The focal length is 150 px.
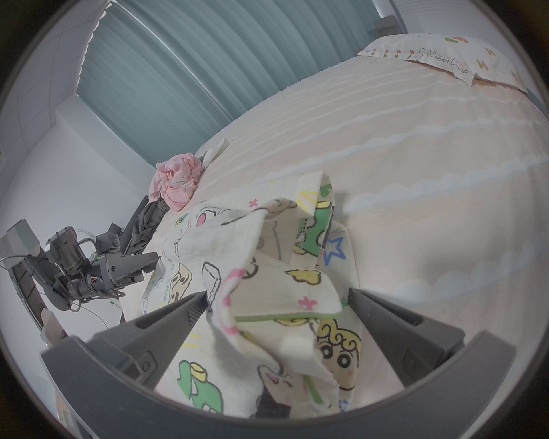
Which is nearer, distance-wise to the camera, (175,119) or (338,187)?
(338,187)

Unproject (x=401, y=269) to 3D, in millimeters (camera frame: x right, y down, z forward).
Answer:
(82, 32, 75)

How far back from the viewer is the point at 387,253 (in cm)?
8.6

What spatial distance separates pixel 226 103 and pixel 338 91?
4.496 feet

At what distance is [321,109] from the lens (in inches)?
10.70

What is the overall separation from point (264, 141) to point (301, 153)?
6.30 inches

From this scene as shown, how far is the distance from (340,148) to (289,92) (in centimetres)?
72.6

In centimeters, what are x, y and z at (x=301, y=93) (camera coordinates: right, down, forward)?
(10.4, -48.7, 46.2)

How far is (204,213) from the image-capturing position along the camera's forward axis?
0.118 metres

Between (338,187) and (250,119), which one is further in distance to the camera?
(250,119)

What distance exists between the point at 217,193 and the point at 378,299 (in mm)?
315

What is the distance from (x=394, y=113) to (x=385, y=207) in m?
0.169

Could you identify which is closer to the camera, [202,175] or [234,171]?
[234,171]

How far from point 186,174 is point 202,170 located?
0.302ft

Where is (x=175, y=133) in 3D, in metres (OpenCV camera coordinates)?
(-1.243, -1.084, 1.491)

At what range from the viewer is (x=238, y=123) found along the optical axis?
82.0cm

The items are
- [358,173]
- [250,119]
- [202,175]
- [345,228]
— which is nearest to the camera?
[345,228]

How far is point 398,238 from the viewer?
0.281 feet

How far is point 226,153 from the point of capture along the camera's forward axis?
477mm

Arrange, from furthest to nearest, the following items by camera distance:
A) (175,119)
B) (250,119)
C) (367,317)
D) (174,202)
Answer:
(175,119), (250,119), (174,202), (367,317)

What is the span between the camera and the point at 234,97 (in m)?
1.133

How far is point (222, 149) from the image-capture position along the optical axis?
540 mm

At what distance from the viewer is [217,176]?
371 mm
